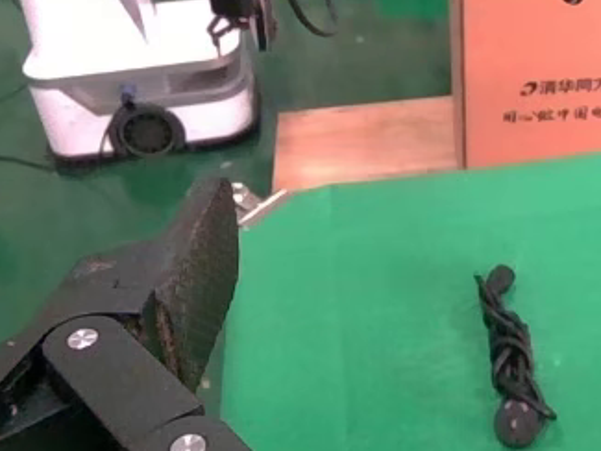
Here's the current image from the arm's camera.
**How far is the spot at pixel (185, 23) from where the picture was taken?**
around 218.5 cm

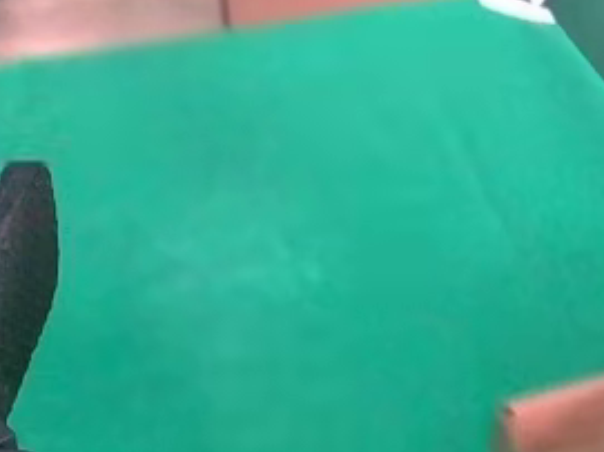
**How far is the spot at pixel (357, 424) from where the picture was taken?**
around 57.1 cm

